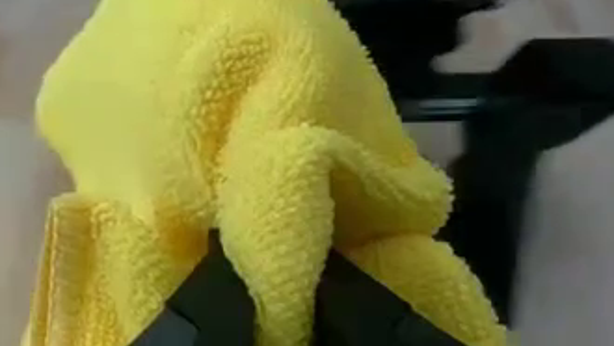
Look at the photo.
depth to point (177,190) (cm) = 9.5
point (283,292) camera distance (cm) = 7.9
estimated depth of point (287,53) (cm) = 9.4
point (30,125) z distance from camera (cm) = 27.6
